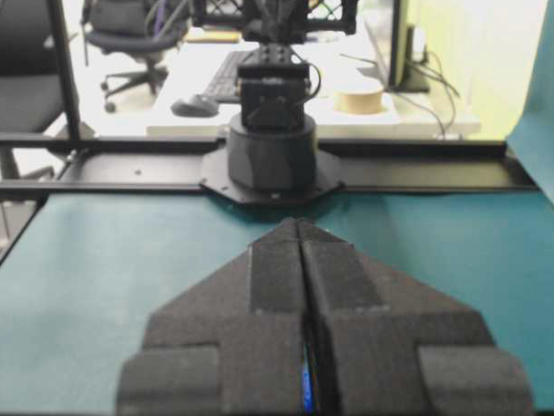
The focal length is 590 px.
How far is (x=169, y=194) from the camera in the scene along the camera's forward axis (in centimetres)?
61.2

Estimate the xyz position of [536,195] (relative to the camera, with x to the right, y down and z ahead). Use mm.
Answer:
(266, -13, 613)

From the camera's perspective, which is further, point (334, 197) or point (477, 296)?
point (334, 197)

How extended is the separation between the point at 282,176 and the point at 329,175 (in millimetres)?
69

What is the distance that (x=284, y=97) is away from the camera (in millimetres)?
524

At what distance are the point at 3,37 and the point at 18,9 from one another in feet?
0.33

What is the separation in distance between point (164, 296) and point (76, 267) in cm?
8.8

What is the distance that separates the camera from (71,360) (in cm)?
40.4

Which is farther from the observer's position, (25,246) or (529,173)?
(529,173)

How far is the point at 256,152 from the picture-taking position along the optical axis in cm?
55.2

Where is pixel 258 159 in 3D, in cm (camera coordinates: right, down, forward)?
(-1.7, -4.5, 55.6)

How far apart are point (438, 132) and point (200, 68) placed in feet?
1.53

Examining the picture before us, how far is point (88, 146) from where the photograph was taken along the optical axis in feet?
2.36

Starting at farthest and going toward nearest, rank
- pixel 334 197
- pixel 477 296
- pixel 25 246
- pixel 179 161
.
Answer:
pixel 179 161 > pixel 334 197 > pixel 25 246 > pixel 477 296

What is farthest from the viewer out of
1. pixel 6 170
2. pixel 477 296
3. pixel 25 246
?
pixel 6 170

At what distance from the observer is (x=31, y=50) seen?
6.139ft

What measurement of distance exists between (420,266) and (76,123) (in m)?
0.45

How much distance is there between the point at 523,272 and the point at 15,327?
0.40 m

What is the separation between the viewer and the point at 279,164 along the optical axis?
0.56 metres

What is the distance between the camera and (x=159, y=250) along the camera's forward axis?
52.4 centimetres

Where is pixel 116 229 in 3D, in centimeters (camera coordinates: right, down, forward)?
(-15.0, 2.0, 55.4)

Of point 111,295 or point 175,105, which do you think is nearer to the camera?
point 111,295

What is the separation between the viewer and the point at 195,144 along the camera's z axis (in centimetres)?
71.9
